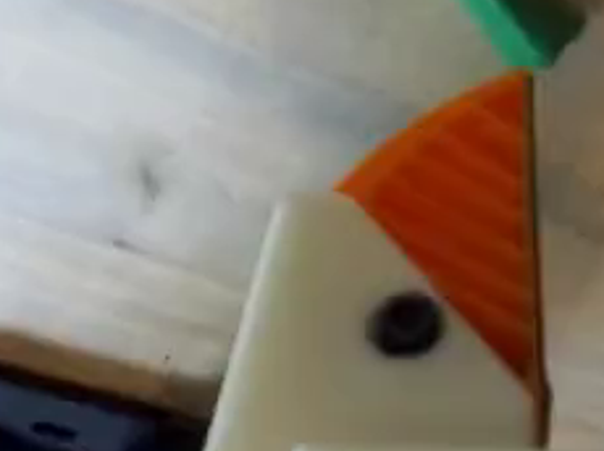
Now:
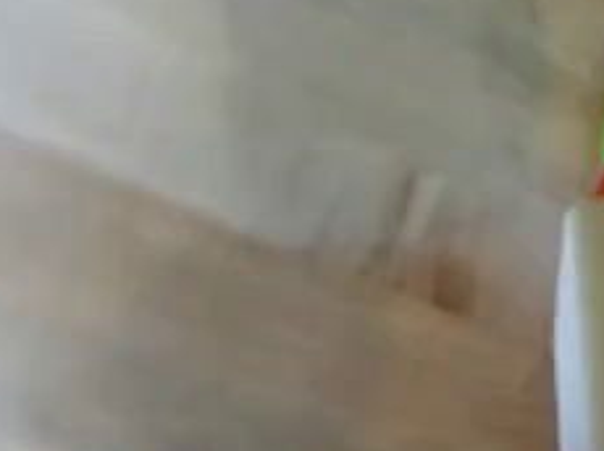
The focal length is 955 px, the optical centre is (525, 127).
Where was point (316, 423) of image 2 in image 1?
out of view
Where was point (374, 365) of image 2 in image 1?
out of view
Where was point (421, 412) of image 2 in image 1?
out of view
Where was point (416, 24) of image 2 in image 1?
out of view
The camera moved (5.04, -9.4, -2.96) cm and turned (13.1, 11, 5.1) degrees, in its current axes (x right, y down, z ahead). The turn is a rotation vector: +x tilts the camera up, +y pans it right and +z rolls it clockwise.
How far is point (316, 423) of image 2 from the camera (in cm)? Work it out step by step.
In image 1: out of view, so can't triangulate
Estimated depth ≈ 36.5 cm
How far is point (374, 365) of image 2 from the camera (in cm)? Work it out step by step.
In image 1: out of view, so can't triangulate
Estimated depth ≈ 37.3 cm
